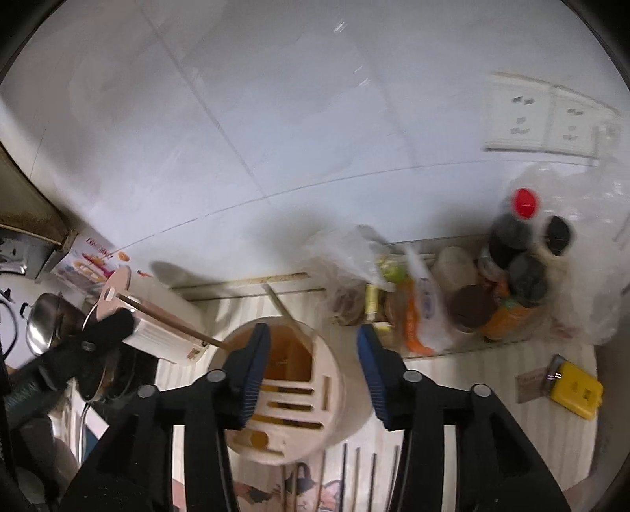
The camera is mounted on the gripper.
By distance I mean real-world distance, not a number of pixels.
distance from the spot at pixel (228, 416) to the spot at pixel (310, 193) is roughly 26 cm
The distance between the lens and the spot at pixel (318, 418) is 17 cm.
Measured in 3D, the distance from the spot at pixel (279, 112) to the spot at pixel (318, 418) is 27 cm.
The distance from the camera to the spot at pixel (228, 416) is 6 cm.
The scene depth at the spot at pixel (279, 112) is 19 cm.
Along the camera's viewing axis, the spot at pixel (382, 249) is 30 cm out.
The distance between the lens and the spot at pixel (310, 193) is 28 cm.
